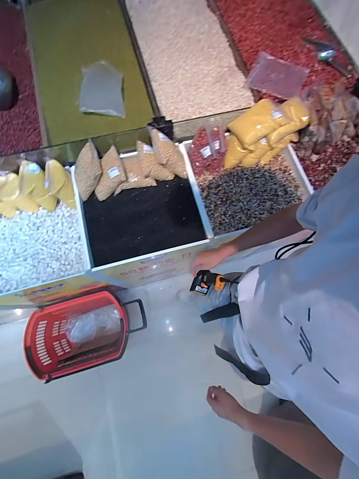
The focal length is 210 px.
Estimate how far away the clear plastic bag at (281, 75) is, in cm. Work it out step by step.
Endpoints: (252, 68), (302, 87)
True size: about 19.3 cm
Size in pixels = sqrt((302 - 252)^2 + (87 - 68)^2) = 53 px
Depth = focal length * true size / size in pixels = 210 * 19.3 / 53 = 76.5 cm
